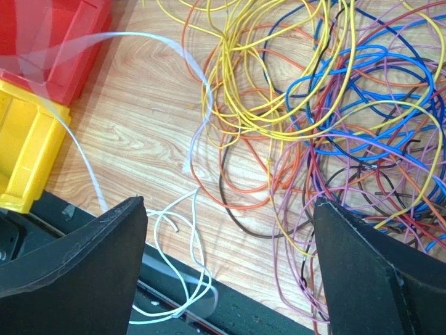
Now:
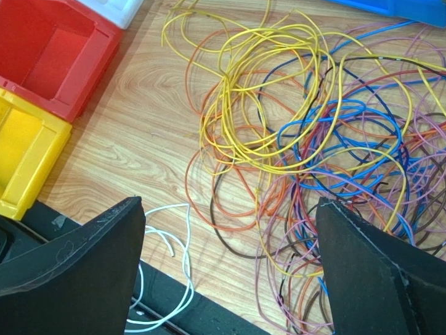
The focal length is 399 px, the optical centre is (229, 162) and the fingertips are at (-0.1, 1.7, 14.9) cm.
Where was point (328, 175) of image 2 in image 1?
[347, 137]
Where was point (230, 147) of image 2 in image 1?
[235, 116]
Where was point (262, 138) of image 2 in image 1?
[270, 101]
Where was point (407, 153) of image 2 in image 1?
[442, 103]
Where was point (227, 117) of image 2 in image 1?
[229, 82]
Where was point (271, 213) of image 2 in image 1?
[287, 186]
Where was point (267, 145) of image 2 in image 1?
[276, 108]
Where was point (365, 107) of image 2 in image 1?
[387, 53]
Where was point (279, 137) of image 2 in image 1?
[289, 98]
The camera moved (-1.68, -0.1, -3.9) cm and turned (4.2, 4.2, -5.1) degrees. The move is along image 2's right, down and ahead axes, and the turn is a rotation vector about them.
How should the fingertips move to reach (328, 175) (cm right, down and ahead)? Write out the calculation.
In image 1: (347, 137)
Lens distortion: small, but the parallax is too slight for a reliable depth
Depth ≈ 30.4 cm
Right of the camera = (x - centre x) × depth / focal length = (328 - 229) × 30.4 / 399 = 7.5 cm
Down from the camera = (y - centre y) × depth / focal length = (175 - 162) × 30.4 / 399 = 1.0 cm
Offset = (right, down, depth) - fingertips = (7.5, 1.0, 30.4) - (-0.1, 1.7, 14.9) = (7.6, -0.7, 15.5) cm
Is that point where the fingertips would close? no
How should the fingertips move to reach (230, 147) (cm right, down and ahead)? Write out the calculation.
In image 1: (235, 116)
Lens distortion: small
Corrected for the turn = (235, 116) rotated by (-4.2, -4.2, 5.1) degrees = (209, 145)
Disparity in x = 209 - 230 = -21 px
Pixels from centre = 209 - 229 = -20 px
Depth = (focal length × move right - pixels from centre × move ahead) / disparity = (399 × (-1.68) - (-20) × (-3.9)) / (-21) = (-670.32 - 78) / (-21) = -748.32 / (-21) = 35.6 cm
Right of the camera = (x - centre x) × depth / focal length = (230 - 229) × 35.6 / 399 = 0.1 cm
Down from the camera = (y - centre y) × depth / focal length = (147 - 162) × 35.6 / 399 = -1.3 cm
Offset = (right, down, depth) - fingertips = (0.1, -1.3, 35.6) - (-0.1, 1.7, 14.9) = (0.2, -3.0, 20.7) cm
Is that point where the fingertips would close? no
